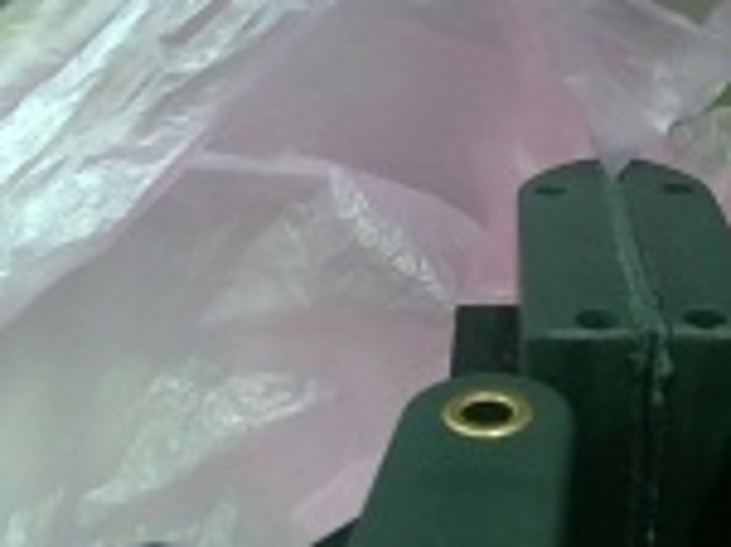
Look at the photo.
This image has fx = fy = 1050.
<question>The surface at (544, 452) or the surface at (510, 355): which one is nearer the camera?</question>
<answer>the surface at (544, 452)</answer>
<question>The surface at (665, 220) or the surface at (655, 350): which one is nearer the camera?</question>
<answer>the surface at (655, 350)</answer>
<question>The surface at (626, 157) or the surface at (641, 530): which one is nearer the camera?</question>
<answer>the surface at (641, 530)</answer>
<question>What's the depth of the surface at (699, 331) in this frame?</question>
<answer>8.1 centimeters</answer>
